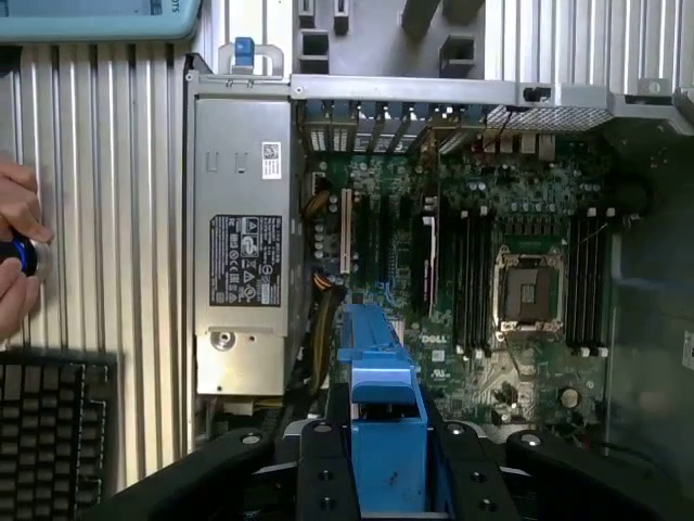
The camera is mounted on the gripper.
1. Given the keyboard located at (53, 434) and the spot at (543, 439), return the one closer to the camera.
The spot at (543, 439) is in front.
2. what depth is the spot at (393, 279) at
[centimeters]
The spot at (393, 279) sits about 45.3 cm away.
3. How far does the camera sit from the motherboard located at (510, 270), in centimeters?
Its depth is about 45.3 cm.
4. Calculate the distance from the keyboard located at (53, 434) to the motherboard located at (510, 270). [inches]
approx 20.0 in
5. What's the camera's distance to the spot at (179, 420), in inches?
19.1 in, roughly.
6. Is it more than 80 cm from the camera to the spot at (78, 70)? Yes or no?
no
